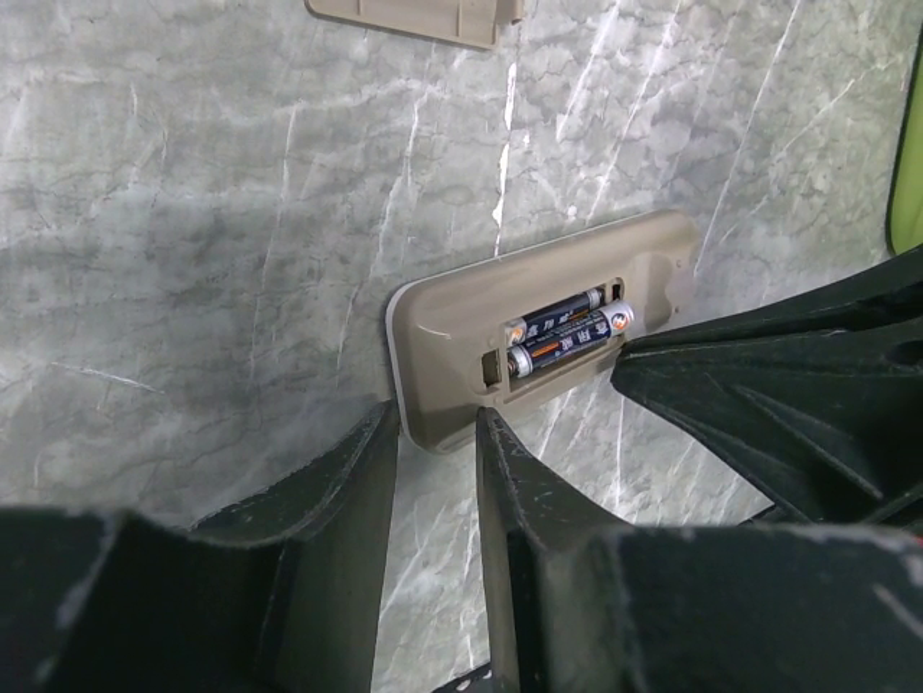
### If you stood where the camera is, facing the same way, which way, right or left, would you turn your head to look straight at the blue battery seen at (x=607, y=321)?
right

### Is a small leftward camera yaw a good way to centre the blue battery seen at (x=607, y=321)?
no

